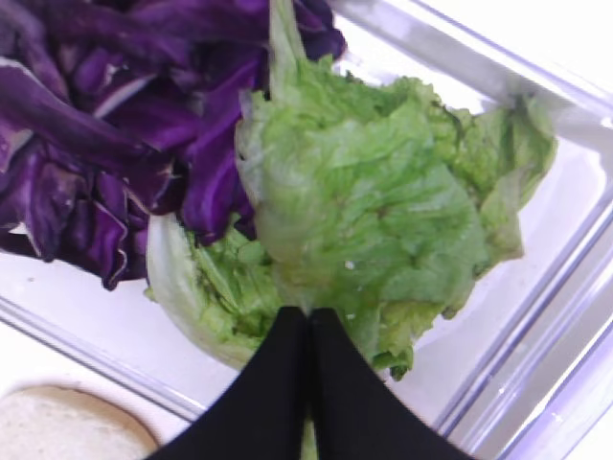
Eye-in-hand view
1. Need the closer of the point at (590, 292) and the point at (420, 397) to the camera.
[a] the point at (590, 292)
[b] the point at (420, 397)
a
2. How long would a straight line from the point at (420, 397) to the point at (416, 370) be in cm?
1.2 centimetres.
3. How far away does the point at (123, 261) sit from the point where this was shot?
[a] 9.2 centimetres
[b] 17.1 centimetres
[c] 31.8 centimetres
b
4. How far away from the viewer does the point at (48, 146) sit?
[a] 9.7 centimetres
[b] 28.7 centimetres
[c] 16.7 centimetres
c
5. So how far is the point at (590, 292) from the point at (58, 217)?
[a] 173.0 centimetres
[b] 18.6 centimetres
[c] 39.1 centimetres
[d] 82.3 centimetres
b
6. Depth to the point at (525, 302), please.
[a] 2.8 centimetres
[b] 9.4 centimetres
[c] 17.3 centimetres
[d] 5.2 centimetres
c
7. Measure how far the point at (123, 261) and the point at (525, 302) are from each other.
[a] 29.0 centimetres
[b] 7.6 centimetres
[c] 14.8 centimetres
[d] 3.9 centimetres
c
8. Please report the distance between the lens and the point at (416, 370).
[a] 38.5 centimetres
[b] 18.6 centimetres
b
